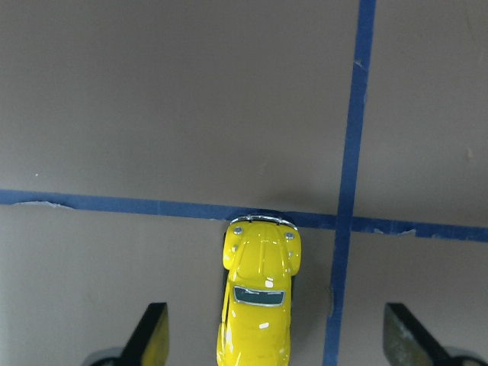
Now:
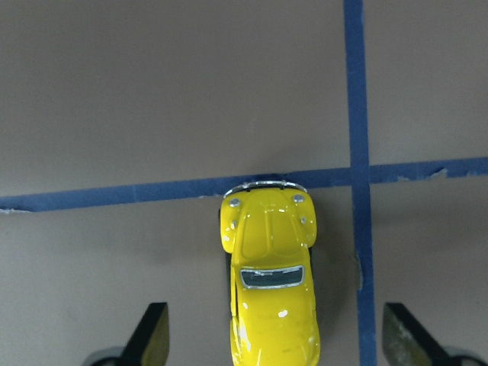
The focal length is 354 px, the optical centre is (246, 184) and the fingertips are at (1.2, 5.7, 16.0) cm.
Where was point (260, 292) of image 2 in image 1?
[247, 306]
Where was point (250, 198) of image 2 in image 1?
[251, 228]
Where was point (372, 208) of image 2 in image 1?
[350, 251]
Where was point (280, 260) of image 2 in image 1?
[267, 283]
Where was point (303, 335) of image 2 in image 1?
[275, 347]
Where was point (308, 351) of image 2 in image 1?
[278, 359]
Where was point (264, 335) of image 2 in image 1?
[245, 341]
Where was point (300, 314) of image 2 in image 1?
[276, 329]
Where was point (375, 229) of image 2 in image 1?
[350, 268]
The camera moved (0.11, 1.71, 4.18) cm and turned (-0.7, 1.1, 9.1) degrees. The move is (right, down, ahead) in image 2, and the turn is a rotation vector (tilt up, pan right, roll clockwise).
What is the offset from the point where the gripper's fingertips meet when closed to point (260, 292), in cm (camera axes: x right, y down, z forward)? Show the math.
Match in image 1: (247, 306)
Lens distortion: small
Corrected for the turn = (247, 306) rotated by (0.7, -1.1, -9.1) degrees = (259, 300)
Disparity in y = 300 - 292 = 8 px, too small to triangulate
Depth: about 16.2 cm
Right of the camera = (x - centre x) * depth / focal length = (260 - 246) * 16.2 / 354 = 0.6 cm
Down from the camera = (y - centre y) * depth / focal length = (292 - 184) * 16.2 / 354 = 4.9 cm
Offset = (right, down, depth) - fingertips = (0.6, 4.9, 16.2) - (1.2, 5.7, 16.0) = (-0.6, -0.8, 0.2) cm
If I closed now, would that point be between the fingertips? yes
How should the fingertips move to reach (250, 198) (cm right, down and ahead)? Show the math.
Match in image 1: (251, 228)
Lens distortion: small
Corrected for the turn = (251, 228) rotated by (0.7, -1.1, -9.1) degrees = (251, 223)
Disparity in y = 223 - 198 = 25 px
Pixels from centre = 223 - 184 = 39 px
Depth = (focal length * move down - pixels from centre * move ahead) / disparity = (354 * 1.71 - 39 * 4.18) / 25 = (605.34 - 163.02) / 25 = 442.32 / 25 = 17.7 cm
Right of the camera = (x - centre x) * depth / focal length = (250 - 246) * 17.7 / 354 = 0.2 cm
Down from the camera = (y - centre y) * depth / focal length = (198 - 184) * 17.7 / 354 = 0.7 cm
Offset = (right, down, depth) - fingertips = (0.2, 0.7, 17.7) - (1.2, 5.7, 16.0) = (-1.0, -5.0, 1.7) cm
If I closed now, would that point be between the fingertips? no
